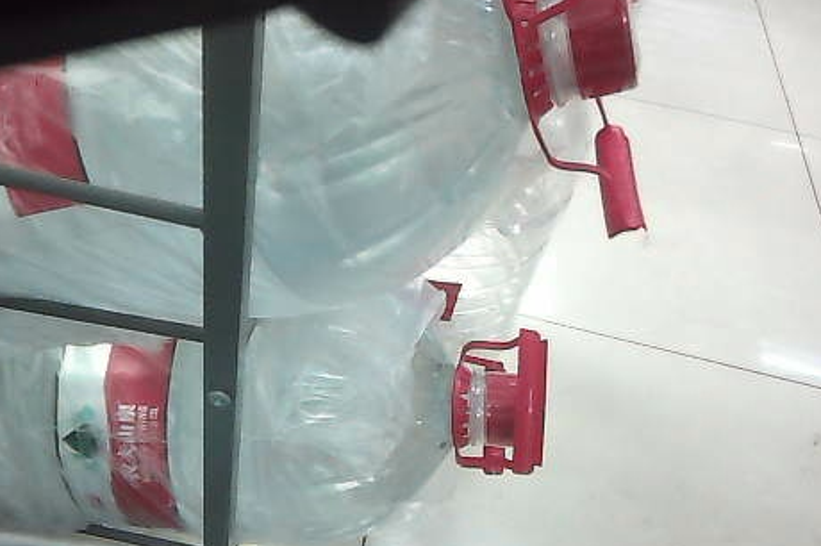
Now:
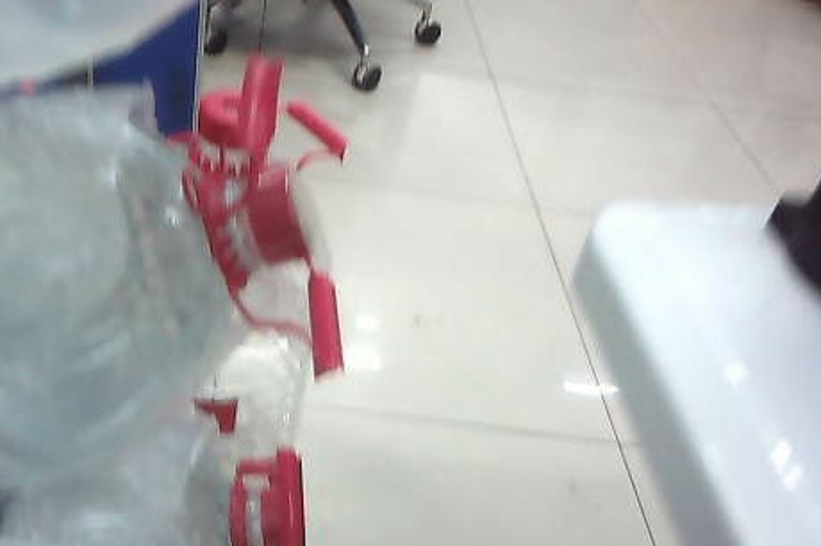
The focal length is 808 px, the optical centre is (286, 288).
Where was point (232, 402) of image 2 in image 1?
[457, 287]
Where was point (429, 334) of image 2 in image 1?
[658, 256]
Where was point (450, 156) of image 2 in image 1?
[697, 68]
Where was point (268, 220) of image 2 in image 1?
[590, 34]
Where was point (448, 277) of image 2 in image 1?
[686, 198]
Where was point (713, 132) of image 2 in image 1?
out of view
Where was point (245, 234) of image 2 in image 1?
[558, 51]
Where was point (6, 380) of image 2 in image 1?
[284, 185]
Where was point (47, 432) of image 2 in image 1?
[315, 251]
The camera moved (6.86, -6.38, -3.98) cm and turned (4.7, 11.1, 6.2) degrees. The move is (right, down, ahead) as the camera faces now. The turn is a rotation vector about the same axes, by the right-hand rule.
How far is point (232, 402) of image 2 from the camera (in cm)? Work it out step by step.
Same point in image 1: (457, 287)
Lens distortion: small
With the camera's turn undone = (457, 287) rotated by (-4.7, -11.1, -6.2) degrees = (301, 343)
Parallax in x = 301 − 232 = 69 px
Pixels from centre = 301 − 286 = 15 px
Depth = (focal length × move right − pixels from centre × move ahead) ÷ parallax = (808 × 6.86 − 15 × (-3.98)) ÷ 69 = (5542.88 − (-59.7)) ÷ 69 = 5602.58 ÷ 69 = 81.2 cm
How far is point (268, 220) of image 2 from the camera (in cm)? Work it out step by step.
Same point in image 1: (590, 34)
Lens distortion: small
With the camera's turn undone = (590, 34) rotated by (-4.7, -11.1, -6.2) degrees = (394, 95)
Parallax in x = 394 − 268 = 126 px
Pixels from centre = 394 − 286 = 108 px
Depth = (focal length × move right − pixels from centre × move ahead) ÷ parallax = (808 × 6.86 − 108 × (-3.98)) ÷ 126 = (5542.88 − (-429.84)) ÷ 126 = 5972.72 ÷ 126 = 47.4 cm
